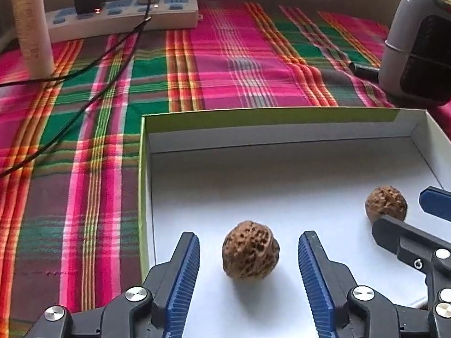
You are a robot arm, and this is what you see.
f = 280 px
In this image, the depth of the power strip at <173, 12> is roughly 12.3 inches.
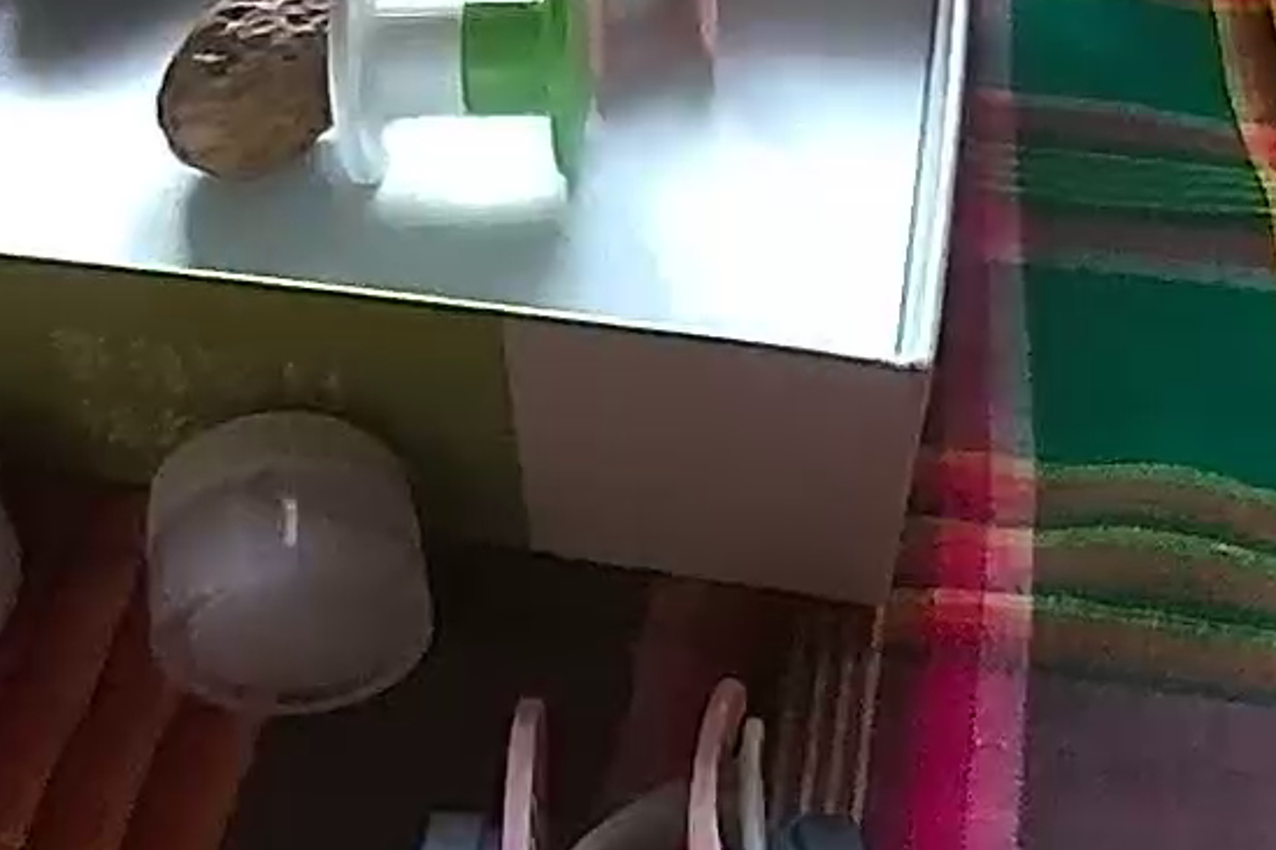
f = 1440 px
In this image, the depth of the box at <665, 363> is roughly 4.9 inches.
